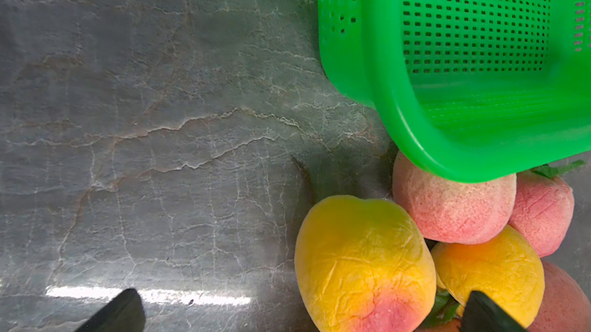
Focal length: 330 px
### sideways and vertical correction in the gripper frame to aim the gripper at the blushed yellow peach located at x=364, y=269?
1.3 inches to the right; 1.7 inches down

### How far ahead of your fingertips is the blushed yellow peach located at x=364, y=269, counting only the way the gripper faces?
about 2.0 inches

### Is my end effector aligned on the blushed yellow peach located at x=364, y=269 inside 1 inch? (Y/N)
N

